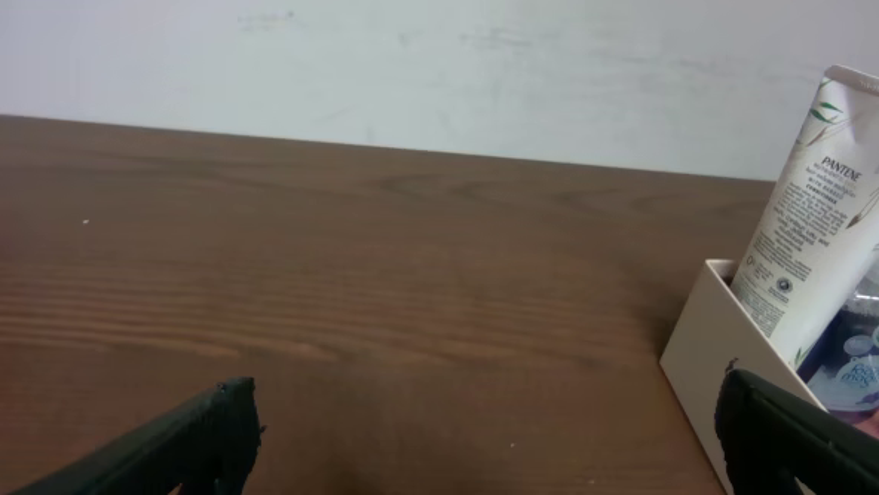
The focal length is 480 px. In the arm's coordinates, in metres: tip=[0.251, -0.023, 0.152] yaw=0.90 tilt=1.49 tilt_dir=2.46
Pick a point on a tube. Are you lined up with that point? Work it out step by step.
Tube: pixel (869, 158)
Where the gripper would land if lowered vertically: below the picture
Gap right in the picture ≈ 0.177 m
Gap up in the picture ≈ 0.138 m
Picture right, in the arm's axes = (cos(yaw), sin(yaw)) = (cos(0.90), sin(0.90)) = (0.622, 0.783)
Picture up, in the arm's axes = (-sin(yaw), cos(yaw)) = (-0.783, 0.622)
Move = gap right × picture right + gap up × picture up = 0.177 × (0.622, 0.783) + 0.138 × (-0.783, 0.622) = (0.002, 0.224) m
New position = tip + move = (0.251, -0.023) + (0.002, 0.224) = (0.253, 0.201) m
Length of the move = √(0.002² + 0.224²) = 0.224 m
Lined up (within 0.02 m)? 0.224 ≥ 0.02, so no
